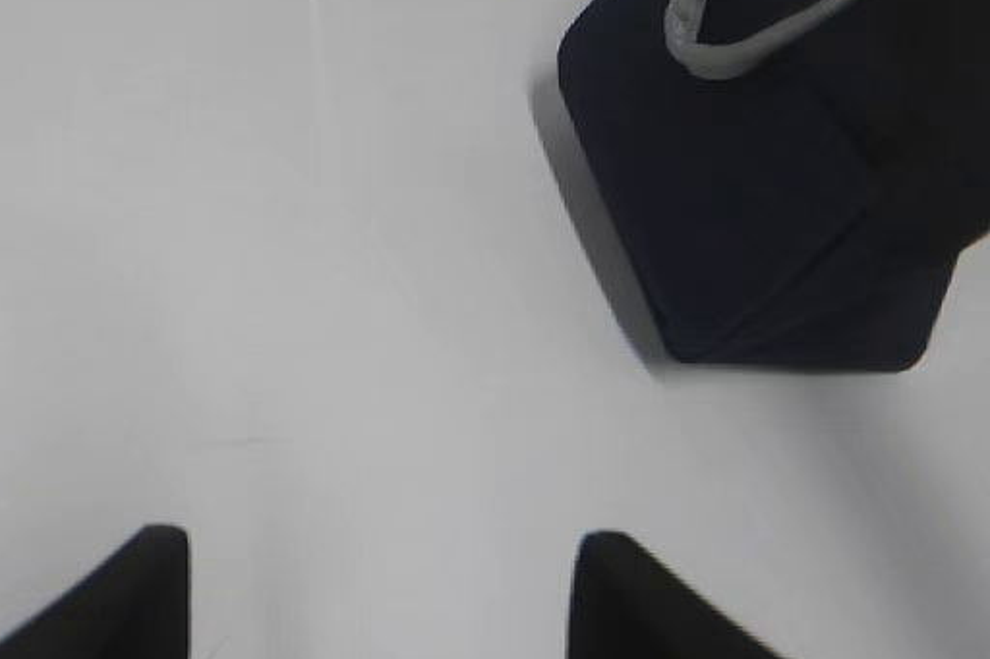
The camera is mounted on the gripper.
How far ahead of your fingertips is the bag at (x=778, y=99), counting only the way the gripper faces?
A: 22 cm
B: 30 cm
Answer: B: 30 cm
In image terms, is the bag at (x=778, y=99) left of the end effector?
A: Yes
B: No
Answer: B: No
